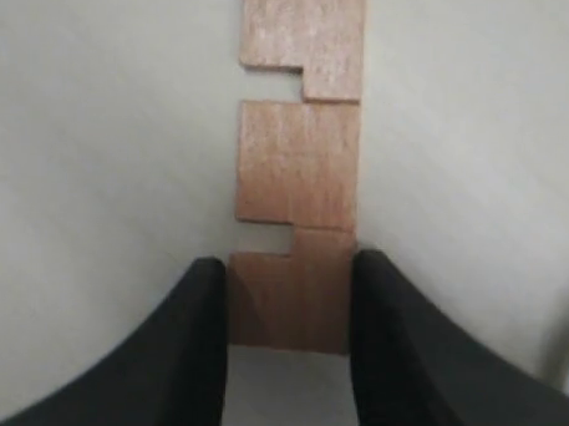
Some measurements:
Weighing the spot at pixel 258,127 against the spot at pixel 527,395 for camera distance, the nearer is the spot at pixel 527,395.
